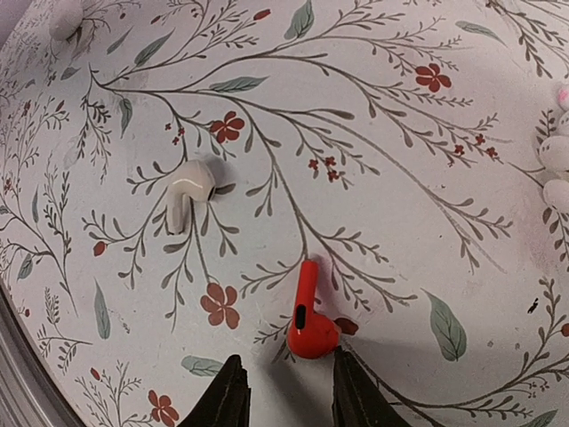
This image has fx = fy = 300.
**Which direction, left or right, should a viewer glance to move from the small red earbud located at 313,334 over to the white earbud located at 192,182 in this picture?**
left

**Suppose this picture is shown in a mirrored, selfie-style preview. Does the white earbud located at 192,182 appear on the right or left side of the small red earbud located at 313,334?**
right

